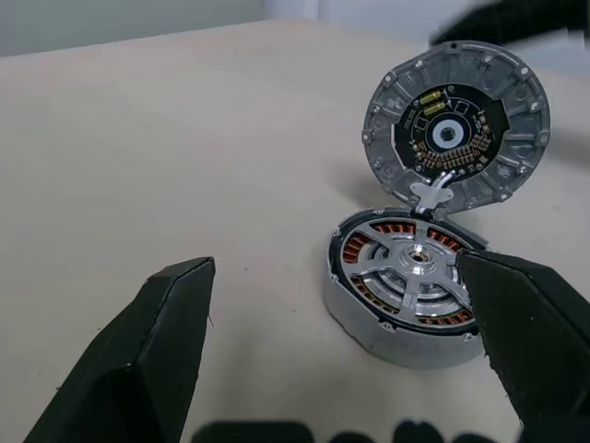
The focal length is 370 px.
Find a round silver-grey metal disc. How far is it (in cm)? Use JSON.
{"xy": [484, 66], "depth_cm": 17.2}
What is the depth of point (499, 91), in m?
0.174
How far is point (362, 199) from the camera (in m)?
0.246
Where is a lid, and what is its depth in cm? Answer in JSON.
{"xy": [455, 131], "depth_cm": 19.2}
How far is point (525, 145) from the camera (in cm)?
17.7
